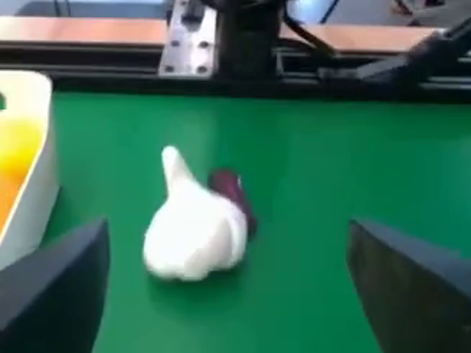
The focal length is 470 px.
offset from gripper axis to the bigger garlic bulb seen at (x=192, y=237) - 1cm left / 7cm down
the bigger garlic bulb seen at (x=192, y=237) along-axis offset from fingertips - 14cm
